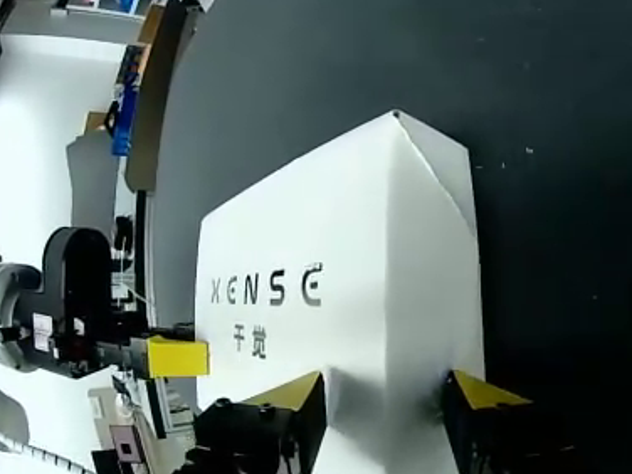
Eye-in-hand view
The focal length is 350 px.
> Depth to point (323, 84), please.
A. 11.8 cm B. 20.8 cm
B
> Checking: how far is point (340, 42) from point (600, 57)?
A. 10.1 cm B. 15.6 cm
B
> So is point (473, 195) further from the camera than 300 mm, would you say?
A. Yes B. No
B
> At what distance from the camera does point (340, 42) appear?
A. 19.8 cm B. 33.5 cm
A
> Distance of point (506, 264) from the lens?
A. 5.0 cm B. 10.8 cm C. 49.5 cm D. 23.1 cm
B
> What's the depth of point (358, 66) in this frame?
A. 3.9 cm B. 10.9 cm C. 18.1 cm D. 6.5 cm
C
